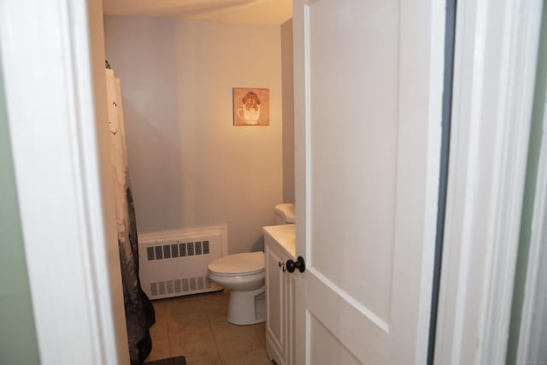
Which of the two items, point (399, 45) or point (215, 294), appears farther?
point (215, 294)

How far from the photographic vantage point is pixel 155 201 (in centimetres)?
294

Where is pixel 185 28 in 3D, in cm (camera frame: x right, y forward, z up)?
(-72, 284, 126)

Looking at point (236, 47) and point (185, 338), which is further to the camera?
point (236, 47)

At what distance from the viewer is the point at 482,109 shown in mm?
681

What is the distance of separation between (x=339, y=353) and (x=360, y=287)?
30cm

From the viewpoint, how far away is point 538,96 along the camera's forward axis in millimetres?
705

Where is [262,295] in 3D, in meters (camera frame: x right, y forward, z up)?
(-0.08, 2.67, -0.87)

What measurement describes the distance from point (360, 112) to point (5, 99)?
2.68ft

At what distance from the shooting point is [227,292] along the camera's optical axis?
317cm

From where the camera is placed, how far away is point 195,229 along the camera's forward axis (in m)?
3.07

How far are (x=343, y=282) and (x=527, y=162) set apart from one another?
2.09 feet

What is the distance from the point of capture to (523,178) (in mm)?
710

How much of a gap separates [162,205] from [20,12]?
2620 millimetres

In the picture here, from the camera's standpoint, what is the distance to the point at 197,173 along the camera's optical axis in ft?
9.89

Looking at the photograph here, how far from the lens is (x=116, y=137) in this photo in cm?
209

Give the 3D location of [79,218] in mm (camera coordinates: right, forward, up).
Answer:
(-286, 511, -53)

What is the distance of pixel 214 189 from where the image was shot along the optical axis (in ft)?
10.1

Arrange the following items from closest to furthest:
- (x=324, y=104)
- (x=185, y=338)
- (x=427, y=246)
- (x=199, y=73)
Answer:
1. (x=427, y=246)
2. (x=324, y=104)
3. (x=185, y=338)
4. (x=199, y=73)

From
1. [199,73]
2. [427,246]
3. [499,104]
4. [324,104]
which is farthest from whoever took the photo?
[199,73]

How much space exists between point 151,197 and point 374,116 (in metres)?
2.39

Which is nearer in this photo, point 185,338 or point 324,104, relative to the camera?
point 324,104

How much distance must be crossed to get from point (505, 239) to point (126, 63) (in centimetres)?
281
